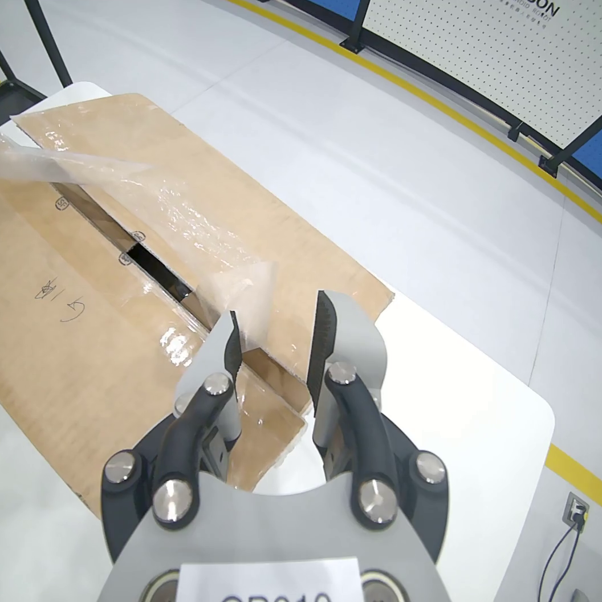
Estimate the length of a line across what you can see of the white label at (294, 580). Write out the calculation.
True size ≈ 3.4 cm
Edge pixels: (178, 580), (360, 580)
Size in pixels = 360 − 178 = 182 px
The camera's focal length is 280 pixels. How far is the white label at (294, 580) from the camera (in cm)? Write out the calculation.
Distance = focal length × true size ÷ size in pixels = 280 × 3.4 ÷ 182 = 5.2 cm
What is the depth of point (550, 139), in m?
1.512
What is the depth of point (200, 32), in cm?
154.4
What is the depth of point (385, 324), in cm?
40.2
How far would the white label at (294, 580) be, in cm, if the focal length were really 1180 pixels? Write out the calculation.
Distance = focal length × true size ÷ size in pixels = 1180 × 3.4 ÷ 182 = 22.0 cm
